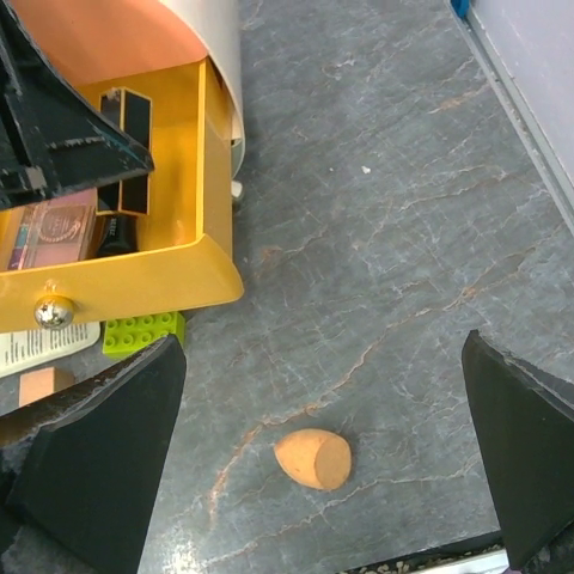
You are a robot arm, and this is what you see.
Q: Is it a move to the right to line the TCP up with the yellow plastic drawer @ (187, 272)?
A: no
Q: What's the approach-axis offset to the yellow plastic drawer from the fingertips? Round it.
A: about 5 inches
